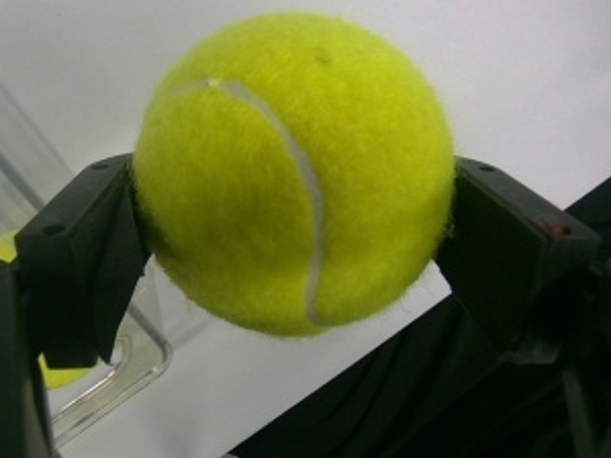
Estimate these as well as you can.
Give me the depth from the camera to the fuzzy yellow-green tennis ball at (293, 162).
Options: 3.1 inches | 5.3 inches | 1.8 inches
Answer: 3.1 inches
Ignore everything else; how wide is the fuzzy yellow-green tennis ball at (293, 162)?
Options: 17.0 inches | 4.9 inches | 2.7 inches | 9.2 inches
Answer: 2.7 inches
